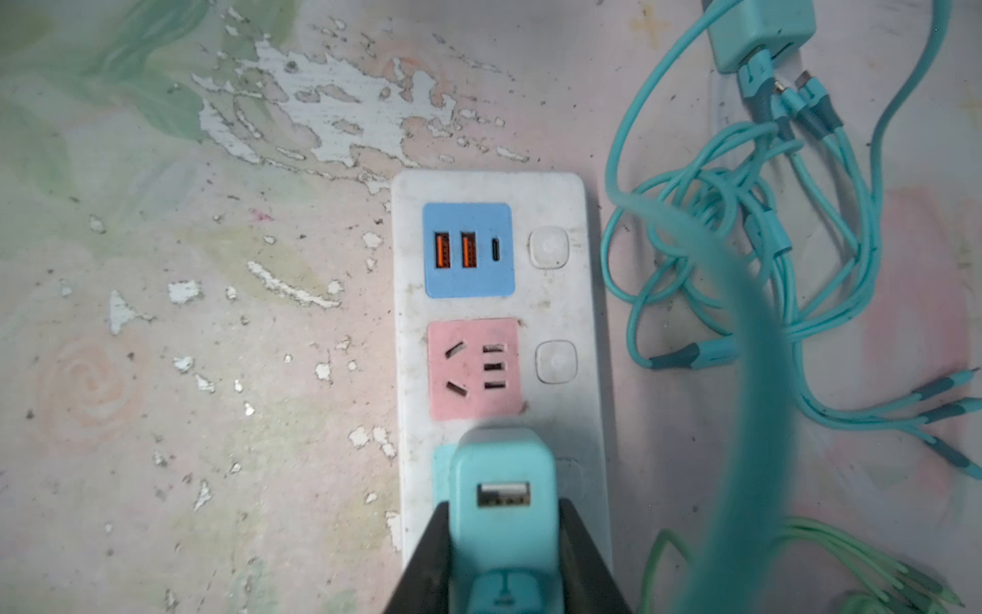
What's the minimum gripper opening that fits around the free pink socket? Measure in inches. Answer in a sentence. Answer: It measures about 1.3 inches.
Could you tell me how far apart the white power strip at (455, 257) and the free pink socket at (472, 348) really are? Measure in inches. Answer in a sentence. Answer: It's about 1.3 inches.
